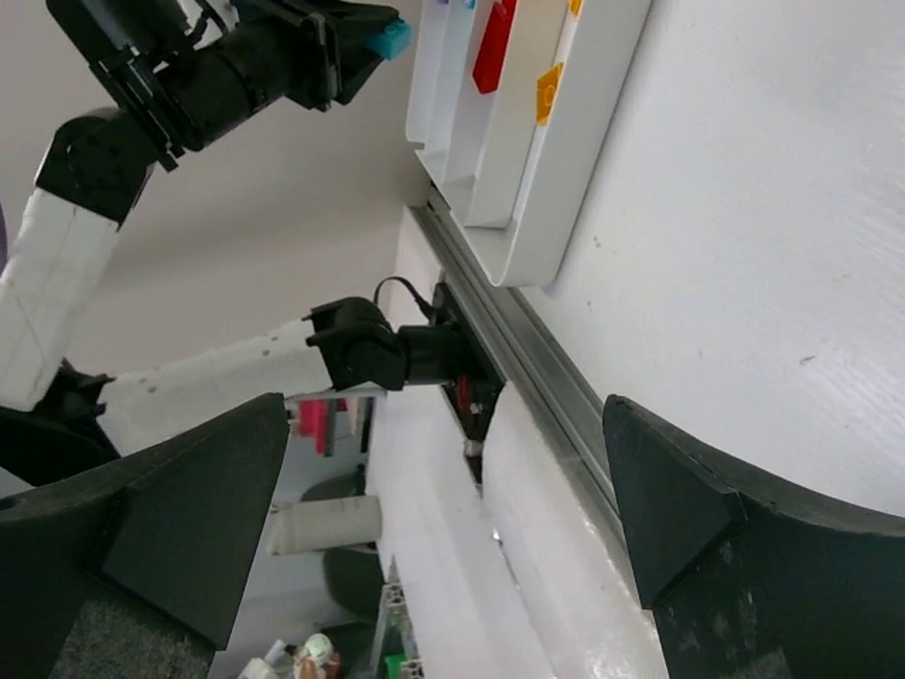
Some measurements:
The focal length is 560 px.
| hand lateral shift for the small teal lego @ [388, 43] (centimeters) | left by 6.3 |
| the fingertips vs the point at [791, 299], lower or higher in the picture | lower |
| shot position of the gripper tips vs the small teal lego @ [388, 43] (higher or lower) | lower |
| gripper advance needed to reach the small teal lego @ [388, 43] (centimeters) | 41.2 |
